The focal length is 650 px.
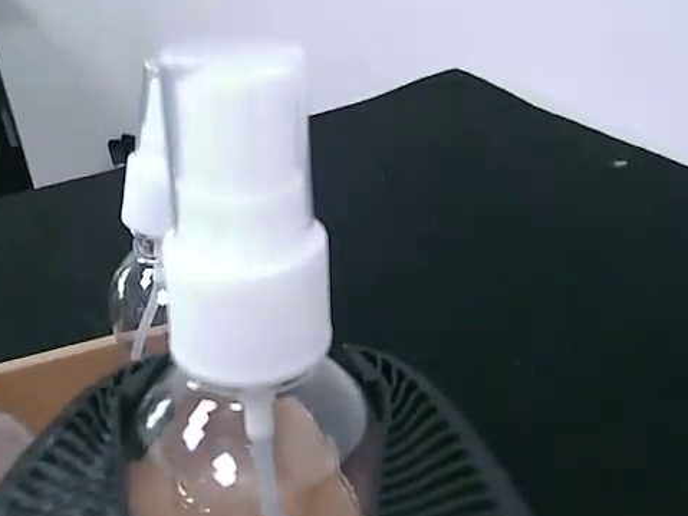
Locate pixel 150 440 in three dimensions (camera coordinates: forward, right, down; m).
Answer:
(0.103, -0.031, 0.029)

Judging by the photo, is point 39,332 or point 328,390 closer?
point 328,390

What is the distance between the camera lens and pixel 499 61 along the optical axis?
0.520 meters

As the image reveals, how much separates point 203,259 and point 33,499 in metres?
0.039

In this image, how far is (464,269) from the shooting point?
33.6 cm

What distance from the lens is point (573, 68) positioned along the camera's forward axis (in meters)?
0.472

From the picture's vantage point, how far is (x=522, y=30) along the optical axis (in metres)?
0.496

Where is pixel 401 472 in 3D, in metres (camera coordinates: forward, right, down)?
(0.094, 0.008, 0.031)

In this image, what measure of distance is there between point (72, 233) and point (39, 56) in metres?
1.333

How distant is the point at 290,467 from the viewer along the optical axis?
102 millimetres

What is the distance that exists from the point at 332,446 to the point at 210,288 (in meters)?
0.033

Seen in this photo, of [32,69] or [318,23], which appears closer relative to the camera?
[318,23]

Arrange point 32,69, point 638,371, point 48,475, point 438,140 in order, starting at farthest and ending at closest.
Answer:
point 32,69 → point 438,140 → point 638,371 → point 48,475

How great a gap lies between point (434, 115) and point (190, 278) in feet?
1.323

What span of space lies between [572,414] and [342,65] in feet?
1.674

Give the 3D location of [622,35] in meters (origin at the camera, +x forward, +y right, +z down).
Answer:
(0.436, 0.179, -0.143)

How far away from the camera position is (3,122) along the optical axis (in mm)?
1494

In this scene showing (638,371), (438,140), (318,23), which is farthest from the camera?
(318,23)

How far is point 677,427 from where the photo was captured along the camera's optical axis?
0.257 metres

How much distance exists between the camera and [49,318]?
30.2cm

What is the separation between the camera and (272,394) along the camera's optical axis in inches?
3.94

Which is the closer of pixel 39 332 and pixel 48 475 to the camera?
pixel 48 475

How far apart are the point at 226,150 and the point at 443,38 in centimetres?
51.5
